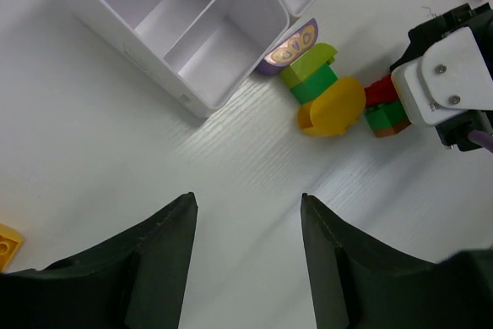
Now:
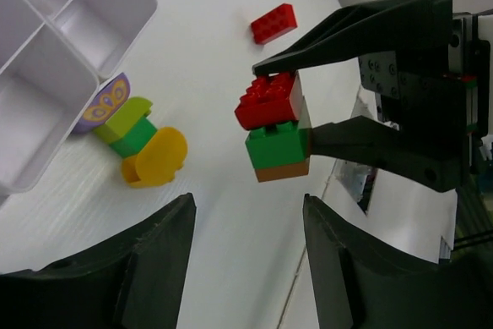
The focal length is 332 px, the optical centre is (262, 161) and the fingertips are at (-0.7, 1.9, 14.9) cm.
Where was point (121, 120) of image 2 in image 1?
[304, 65]
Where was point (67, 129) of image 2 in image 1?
[253, 64]
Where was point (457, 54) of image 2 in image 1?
out of view
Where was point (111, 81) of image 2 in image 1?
[302, 26]
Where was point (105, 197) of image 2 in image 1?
[280, 137]
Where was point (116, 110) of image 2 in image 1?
[301, 54]
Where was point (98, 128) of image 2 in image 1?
[283, 70]
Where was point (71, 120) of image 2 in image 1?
[258, 56]
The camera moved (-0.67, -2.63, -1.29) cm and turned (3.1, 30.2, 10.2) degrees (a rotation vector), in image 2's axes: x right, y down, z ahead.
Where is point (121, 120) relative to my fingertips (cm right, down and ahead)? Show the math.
Match in image 1: (304, 65)
Lens distortion: small
With the camera's turn undone = (304, 65) rotated by (-3.1, -30.2, -10.2) degrees = (104, 87)
Disparity in y = 87 - 120 = -33 px
Pixels from centre = 87 - 161 = -74 px
Depth = (focal length · move down - pixels from centre · move ahead) / disparity = (332 · (-2.63) - (-74) · (-1.29)) / (-33) = (-873.16 - 95.46) / (-33) = -968.62 / (-33) = 29.4 cm
Right of the camera ≈ -12.6 cm
Down from the camera ≈ -3.6 cm
Offset = (right, down, depth) - fingertips = (-12.6, -3.6, 29.4) - (-0.7, 1.9, 14.9) = (-11.9, -5.5, 14.5) cm
Between the fingers? no
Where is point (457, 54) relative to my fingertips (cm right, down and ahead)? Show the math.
Match in image 1: out of view, so can't triangulate
Depth ≈ 16.3 cm
Right of the camera = (x - centre x) · depth / focal length = (457 - 262) · 16.3 / 332 = 9.6 cm
Down from the camera = (y - centre y) · depth / focal length = (54 - 161) · 16.3 / 332 = -5.3 cm
Offset = (right, down, depth) - fingertips = (9.6, -5.3, 16.3) - (-0.7, 1.9, 14.9) = (10.3, -7.2, 1.4) cm
Between the fingers? no
